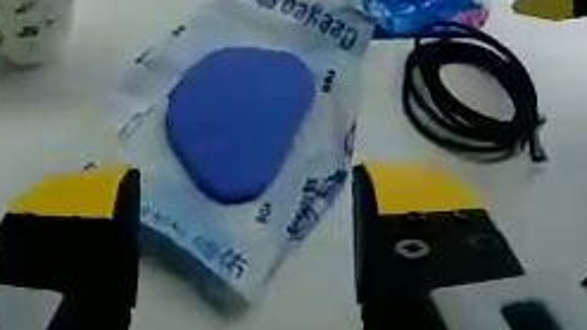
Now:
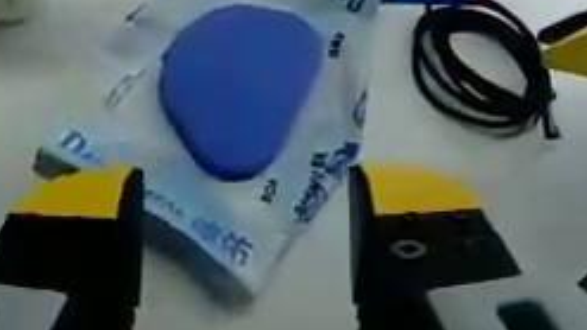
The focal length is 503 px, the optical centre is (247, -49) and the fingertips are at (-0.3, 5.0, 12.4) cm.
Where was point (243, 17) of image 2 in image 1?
[242, 57]
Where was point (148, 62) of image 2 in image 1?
[156, 100]
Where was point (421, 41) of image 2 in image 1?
[411, 74]
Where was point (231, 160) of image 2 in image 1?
[230, 185]
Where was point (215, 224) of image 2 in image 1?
[214, 242]
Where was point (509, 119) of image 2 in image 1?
[497, 145]
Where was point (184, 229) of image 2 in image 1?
[186, 246]
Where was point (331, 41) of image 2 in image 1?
[324, 77]
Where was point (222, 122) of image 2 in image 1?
[222, 152]
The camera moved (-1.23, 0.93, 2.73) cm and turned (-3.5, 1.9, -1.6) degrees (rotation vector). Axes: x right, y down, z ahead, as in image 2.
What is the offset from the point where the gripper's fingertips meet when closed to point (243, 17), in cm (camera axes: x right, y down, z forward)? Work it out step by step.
In image 1: (242, 57)
Lens distortion: small
Corrected for the turn = (242, 57) rotated by (3.5, -1.9, 1.6) degrees = (223, 25)
Parallax in x = 223 − 243 = -20 px
Pixels from centre = 223 − 247 = -24 px
Depth = (focal length × move right − pixels from centre × move ahead) / parallax = (503 × (-1.23) − (-24) × 2.73) / (-20) = (-618.69 − (-65.52)) / (-20) = -553.17 / (-20) = 27.7 cm
Right of the camera = (x − centre x) × depth / focal length = (243 − 247) × 27.7 / 503 = -0.2 cm
Down from the camera = (y − centre y) × depth / focal length = (17 − (-49)) × 27.7 / 503 = 3.6 cm
From the fingertips = (right, down, depth) − fingertips = (-0.2, 3.6, 27.7) − (-0.3, 5.0, 12.4) = (0.1, -1.4, 15.3) cm
If I closed now, would that point be between the fingertips? no
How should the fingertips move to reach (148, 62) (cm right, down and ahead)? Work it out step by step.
In image 1: (156, 100)
Lens distortion: too large to triangulate
Depth by eye ≈ 23.6 cm
Right of the camera ≈ -4.8 cm
Down from the camera ≈ 5.4 cm
From the fingertips = (right, down, depth) − fingertips = (-4.8, 5.4, 23.6) − (-0.3, 5.0, 12.4) = (-4.5, 0.4, 11.2) cm
If I closed now, would that point be between the fingertips? no
